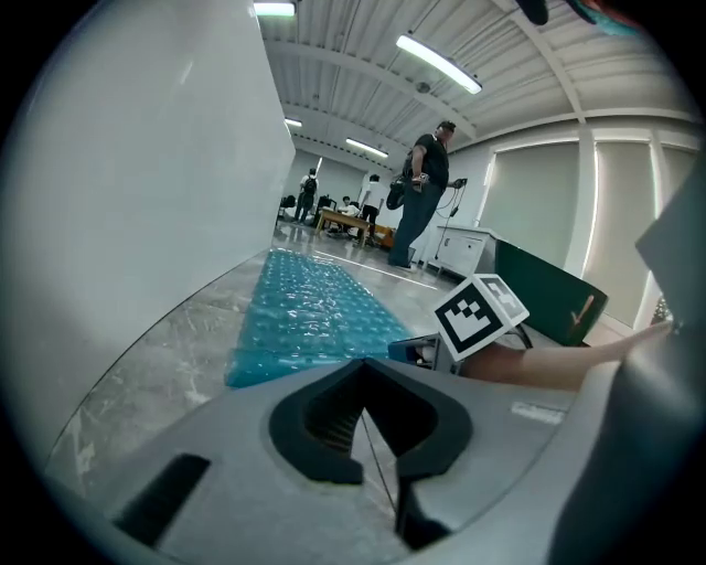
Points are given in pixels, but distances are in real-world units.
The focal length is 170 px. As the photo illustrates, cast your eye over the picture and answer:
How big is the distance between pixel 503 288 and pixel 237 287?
52.8 centimetres

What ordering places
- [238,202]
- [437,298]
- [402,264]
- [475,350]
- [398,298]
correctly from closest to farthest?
[475,350] < [238,202] < [398,298] < [437,298] < [402,264]

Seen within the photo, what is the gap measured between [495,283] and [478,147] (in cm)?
426.2

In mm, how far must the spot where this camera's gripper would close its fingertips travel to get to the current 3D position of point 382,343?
271

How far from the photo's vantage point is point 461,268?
2.024 meters

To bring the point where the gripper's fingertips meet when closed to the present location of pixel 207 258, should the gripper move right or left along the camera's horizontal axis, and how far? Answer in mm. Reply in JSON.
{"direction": "left", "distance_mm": 368}

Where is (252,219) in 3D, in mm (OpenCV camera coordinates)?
(-387, -222, 530)

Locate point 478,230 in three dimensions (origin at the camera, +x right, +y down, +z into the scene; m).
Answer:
(1.510, -0.626, 1.789)

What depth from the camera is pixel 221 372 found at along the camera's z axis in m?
0.171

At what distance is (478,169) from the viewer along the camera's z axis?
2489 millimetres

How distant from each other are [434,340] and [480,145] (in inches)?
170.02

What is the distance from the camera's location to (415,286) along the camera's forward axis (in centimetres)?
110.5

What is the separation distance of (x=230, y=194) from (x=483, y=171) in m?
3.856

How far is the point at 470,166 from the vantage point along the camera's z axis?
2.660 meters

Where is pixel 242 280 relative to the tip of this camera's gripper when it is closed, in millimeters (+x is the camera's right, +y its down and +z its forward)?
(-343, -50, 316)

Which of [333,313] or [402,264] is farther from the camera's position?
[402,264]

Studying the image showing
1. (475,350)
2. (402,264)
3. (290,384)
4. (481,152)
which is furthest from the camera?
(481,152)

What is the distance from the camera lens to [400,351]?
0.229 meters

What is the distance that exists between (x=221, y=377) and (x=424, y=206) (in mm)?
1892

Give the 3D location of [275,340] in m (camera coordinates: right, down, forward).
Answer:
(-0.147, 0.108, 0.269)

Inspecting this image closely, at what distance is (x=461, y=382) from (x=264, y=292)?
1.487 feet

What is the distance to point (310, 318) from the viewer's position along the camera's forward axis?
0.372 m

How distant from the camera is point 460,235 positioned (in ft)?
6.878

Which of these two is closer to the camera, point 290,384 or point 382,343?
point 290,384

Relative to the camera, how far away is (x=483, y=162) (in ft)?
7.730

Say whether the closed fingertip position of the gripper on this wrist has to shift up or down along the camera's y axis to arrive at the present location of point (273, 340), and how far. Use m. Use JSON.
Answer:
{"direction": "down", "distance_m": 0.054}

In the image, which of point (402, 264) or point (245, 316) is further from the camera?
point (402, 264)
